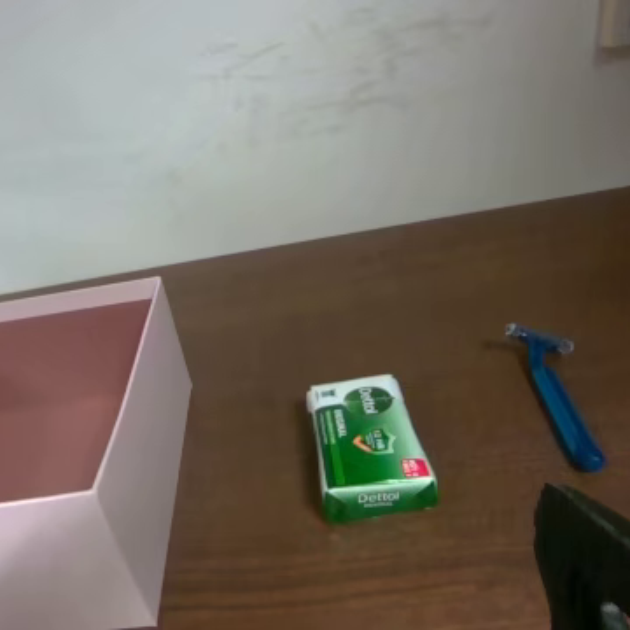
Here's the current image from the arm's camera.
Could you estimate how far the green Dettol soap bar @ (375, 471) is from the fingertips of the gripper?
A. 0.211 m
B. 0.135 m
A
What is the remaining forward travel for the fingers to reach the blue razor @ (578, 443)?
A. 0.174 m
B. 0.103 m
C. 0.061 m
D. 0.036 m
A
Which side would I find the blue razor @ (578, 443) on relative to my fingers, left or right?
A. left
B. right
B
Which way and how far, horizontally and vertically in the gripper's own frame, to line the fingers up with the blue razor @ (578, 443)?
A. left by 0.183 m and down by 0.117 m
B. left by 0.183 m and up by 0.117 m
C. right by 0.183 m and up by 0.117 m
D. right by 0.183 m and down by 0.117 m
D
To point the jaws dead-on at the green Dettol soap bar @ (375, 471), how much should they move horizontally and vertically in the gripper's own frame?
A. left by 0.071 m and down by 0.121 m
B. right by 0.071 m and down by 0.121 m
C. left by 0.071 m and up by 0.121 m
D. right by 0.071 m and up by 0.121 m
B
